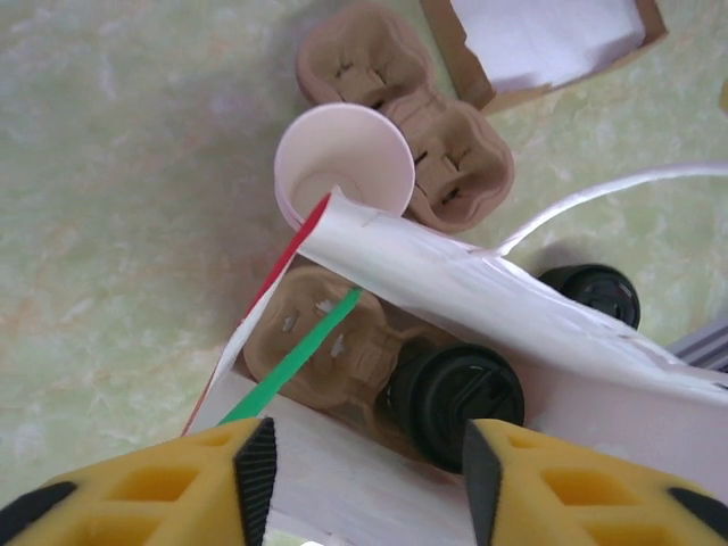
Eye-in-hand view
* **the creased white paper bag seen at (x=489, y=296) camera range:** 9 inches
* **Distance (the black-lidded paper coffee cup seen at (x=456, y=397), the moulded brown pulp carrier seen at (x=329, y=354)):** 6 inches
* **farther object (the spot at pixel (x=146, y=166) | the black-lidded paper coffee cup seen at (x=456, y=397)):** The spot at pixel (x=146, y=166)
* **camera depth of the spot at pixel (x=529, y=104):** 18 inches
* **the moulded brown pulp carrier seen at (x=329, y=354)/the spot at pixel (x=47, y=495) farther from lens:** The moulded brown pulp carrier seen at (x=329, y=354)
